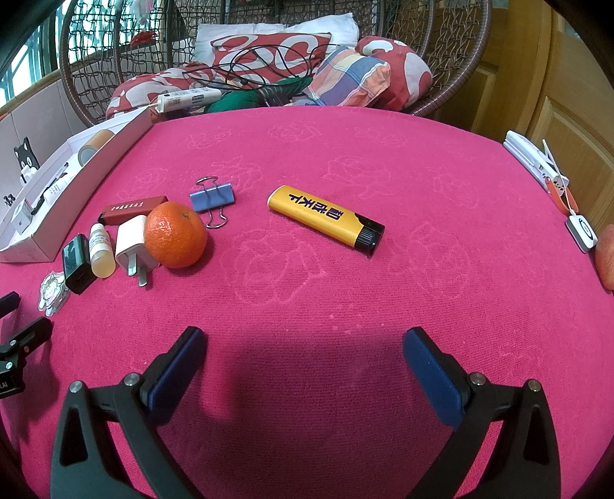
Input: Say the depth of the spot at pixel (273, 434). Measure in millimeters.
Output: 84 mm, roughly.
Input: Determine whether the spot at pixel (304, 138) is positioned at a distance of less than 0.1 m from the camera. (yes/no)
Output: no
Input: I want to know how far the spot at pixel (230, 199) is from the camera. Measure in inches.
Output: I'd say 6.5 in.
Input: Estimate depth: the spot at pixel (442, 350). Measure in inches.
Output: About 4.1 in from the camera.
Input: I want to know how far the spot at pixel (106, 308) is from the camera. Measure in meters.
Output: That's 0.117 m.
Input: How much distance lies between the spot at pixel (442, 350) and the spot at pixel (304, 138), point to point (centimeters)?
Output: They're about 23.8 cm apart.
